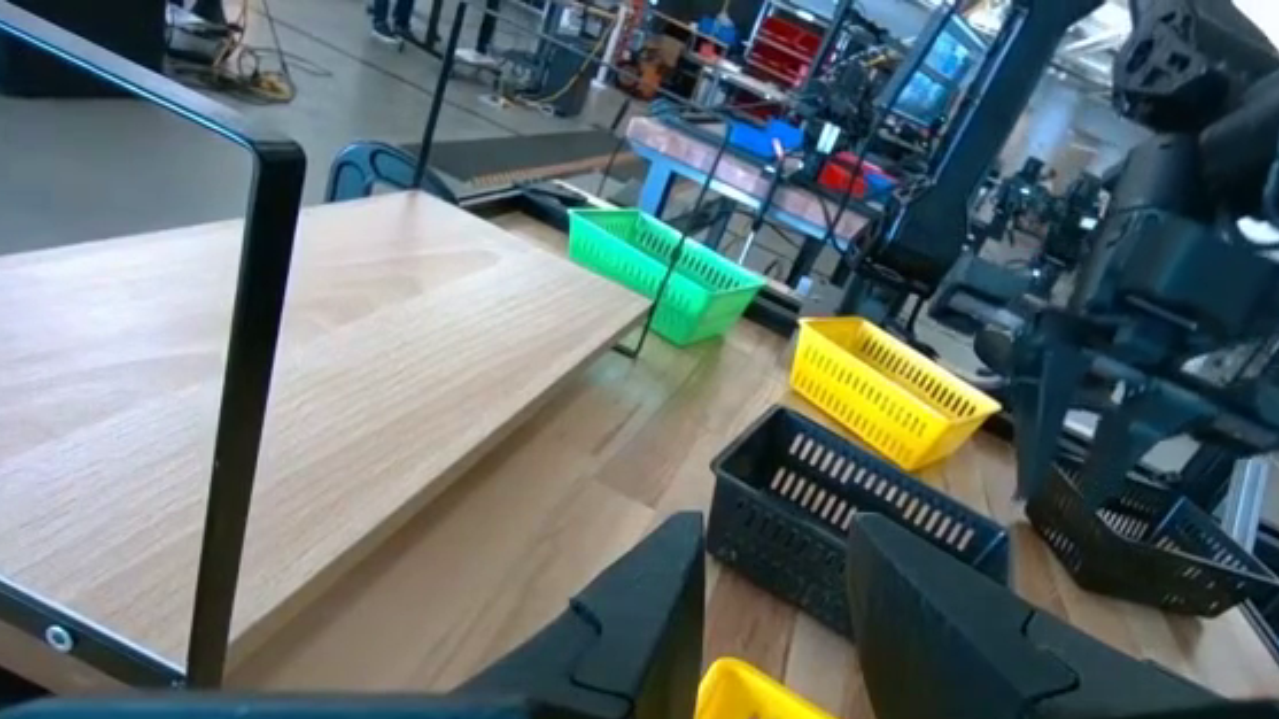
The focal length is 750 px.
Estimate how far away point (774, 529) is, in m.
0.36
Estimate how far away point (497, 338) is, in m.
0.41
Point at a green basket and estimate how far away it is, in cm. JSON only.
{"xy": [602, 244], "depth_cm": 61.9}
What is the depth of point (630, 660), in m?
0.06
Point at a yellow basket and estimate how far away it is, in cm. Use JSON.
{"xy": [871, 382], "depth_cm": 57.3}
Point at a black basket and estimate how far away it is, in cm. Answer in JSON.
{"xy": [1146, 552], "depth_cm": 50.8}
